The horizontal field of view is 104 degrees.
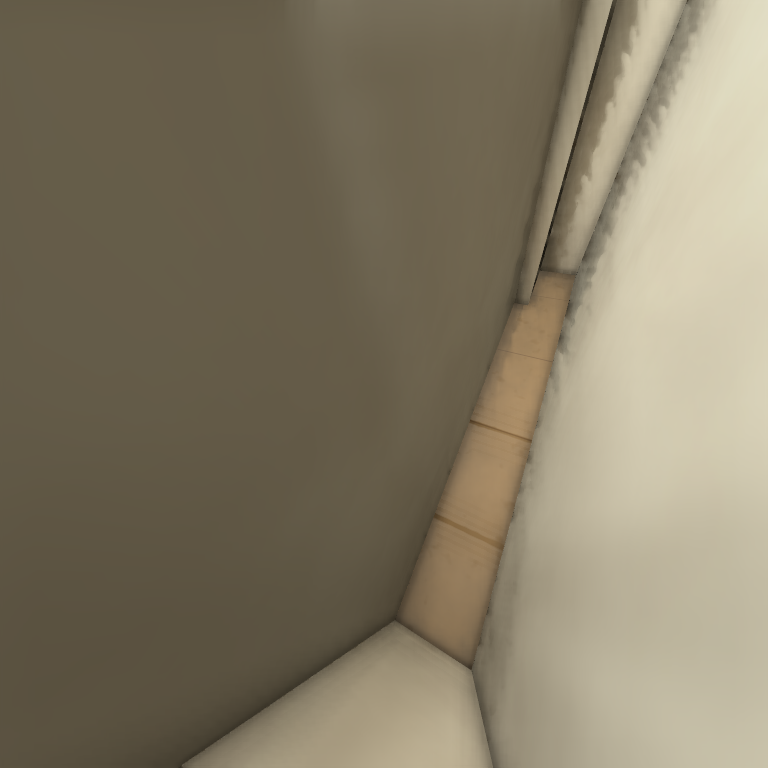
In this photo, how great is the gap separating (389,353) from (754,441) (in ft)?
0.61

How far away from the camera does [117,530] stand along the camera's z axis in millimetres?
88

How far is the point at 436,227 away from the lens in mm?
240

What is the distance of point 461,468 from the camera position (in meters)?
0.85

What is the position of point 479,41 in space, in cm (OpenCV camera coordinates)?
(6.8, -24.3, 21.2)

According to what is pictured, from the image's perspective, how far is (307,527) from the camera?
0.627 feet

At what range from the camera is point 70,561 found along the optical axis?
0.08m

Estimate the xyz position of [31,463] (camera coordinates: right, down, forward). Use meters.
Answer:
(-0.079, 0.018, 0.067)

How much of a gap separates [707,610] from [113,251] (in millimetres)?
225

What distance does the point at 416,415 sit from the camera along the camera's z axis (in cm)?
34.9

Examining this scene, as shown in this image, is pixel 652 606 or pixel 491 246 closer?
pixel 652 606

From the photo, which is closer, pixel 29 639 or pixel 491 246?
pixel 29 639

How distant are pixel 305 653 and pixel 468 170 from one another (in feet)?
1.45

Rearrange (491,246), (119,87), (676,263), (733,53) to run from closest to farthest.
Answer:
(119,87), (676,263), (733,53), (491,246)

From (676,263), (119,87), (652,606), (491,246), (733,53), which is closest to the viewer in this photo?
(119,87)

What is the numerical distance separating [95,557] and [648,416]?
0.977 ft

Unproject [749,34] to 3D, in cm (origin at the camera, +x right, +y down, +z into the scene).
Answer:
(30.4, -29.0, 24.8)

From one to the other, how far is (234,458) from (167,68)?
0.378ft

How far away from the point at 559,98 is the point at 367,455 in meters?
0.89

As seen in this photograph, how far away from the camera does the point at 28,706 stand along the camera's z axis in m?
0.08

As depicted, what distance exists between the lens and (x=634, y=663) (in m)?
0.14

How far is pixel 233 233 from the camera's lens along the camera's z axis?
0.09 meters

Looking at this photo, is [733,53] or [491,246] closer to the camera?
[733,53]
